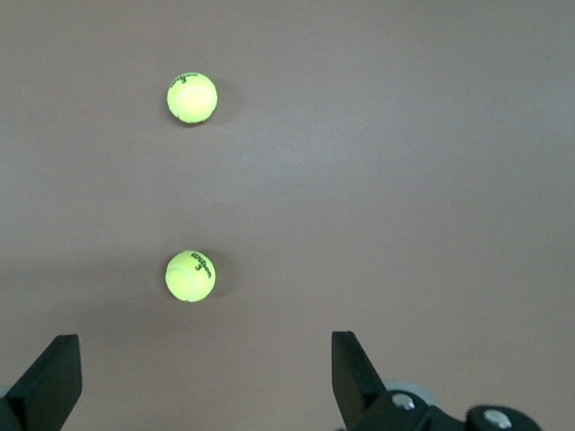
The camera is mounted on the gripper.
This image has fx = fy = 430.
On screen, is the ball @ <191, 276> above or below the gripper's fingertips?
above
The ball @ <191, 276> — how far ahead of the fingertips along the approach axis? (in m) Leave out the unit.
0.386
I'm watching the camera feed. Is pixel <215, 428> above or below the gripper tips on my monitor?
below
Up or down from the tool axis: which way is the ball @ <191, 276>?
down
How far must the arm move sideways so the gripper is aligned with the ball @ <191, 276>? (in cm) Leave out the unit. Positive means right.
-4.2
